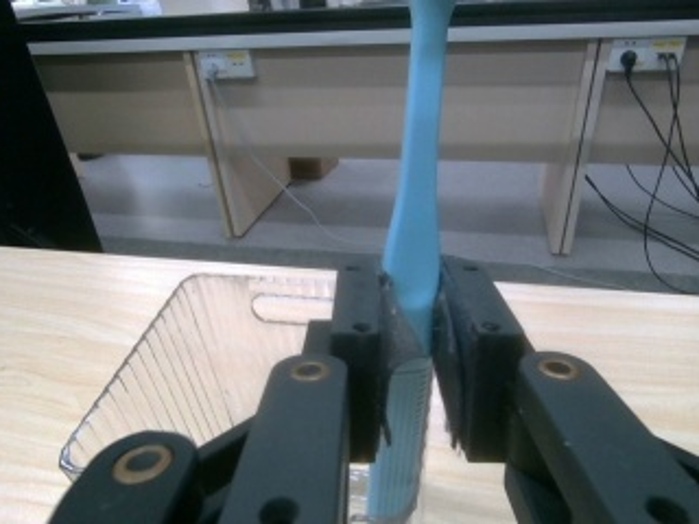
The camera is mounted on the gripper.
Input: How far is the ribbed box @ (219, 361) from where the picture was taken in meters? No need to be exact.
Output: About 0.2 m
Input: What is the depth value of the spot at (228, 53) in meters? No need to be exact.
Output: About 1.4 m
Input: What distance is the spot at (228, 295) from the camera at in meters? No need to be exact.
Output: About 0.2 m
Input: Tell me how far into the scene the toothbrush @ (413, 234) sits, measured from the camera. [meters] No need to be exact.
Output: About 0.1 m
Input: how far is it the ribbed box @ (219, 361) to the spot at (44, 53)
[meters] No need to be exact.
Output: About 1.8 m
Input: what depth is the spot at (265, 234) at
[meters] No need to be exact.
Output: About 1.9 m
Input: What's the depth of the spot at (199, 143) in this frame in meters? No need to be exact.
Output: About 1.6 m
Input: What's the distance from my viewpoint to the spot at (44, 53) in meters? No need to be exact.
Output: About 1.6 m
